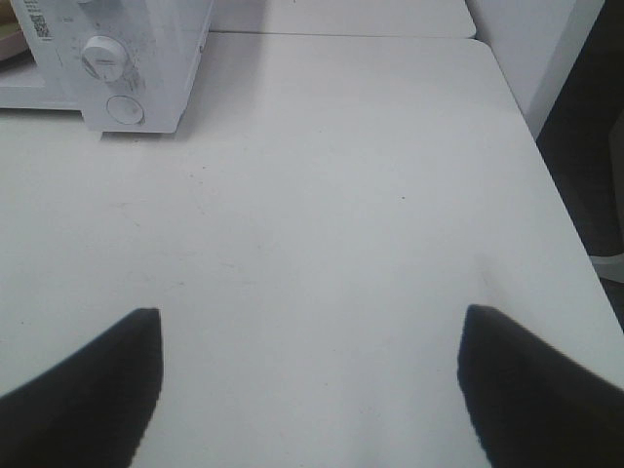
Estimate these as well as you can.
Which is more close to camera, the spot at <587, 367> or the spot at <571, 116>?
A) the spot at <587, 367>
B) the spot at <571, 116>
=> A)
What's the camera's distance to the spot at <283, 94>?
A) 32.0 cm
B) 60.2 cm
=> B)
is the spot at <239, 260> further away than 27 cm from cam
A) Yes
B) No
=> A)
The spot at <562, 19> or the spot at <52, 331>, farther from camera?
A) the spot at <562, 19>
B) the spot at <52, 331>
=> A)
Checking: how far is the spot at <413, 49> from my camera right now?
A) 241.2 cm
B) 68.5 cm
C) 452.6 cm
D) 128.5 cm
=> B)
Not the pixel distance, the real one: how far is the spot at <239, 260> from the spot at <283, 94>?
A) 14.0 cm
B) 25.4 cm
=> B)
